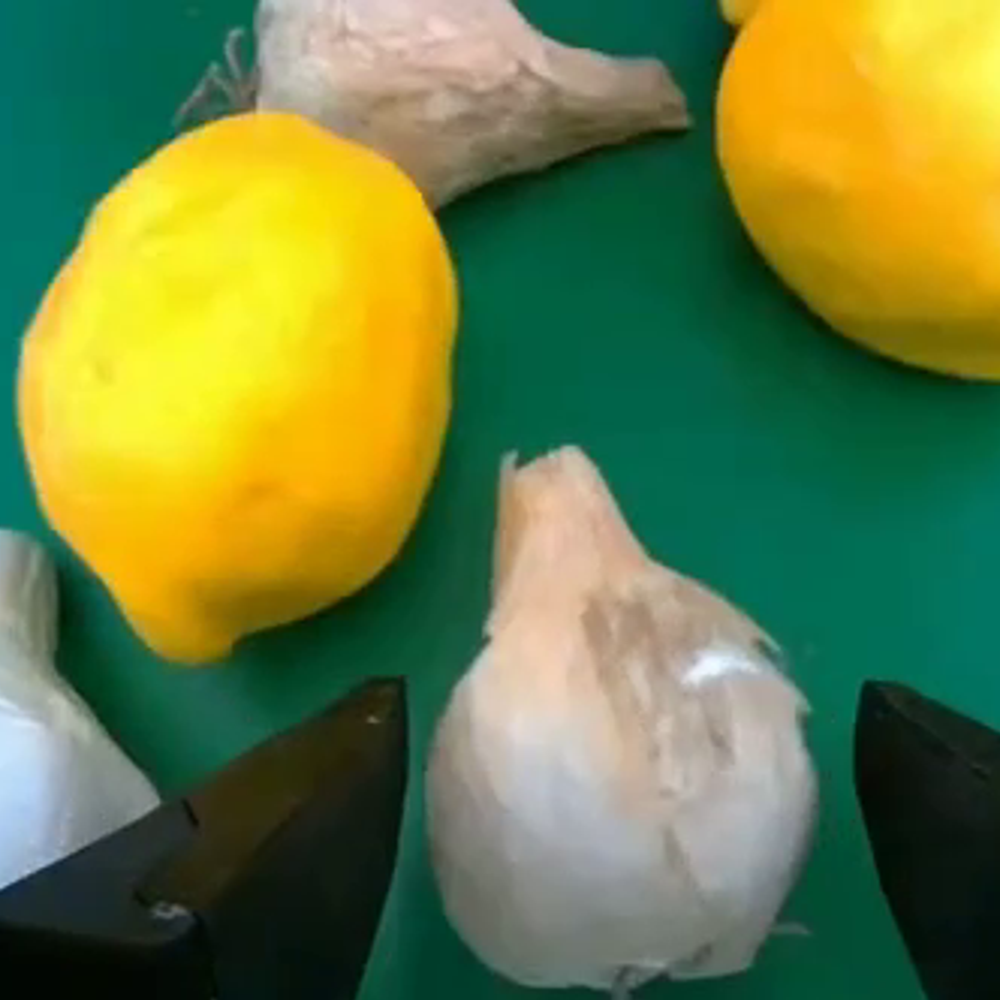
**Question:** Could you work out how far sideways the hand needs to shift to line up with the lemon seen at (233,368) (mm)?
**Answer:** Left by 41 mm.

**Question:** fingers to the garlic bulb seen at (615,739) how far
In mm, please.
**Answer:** 19 mm.

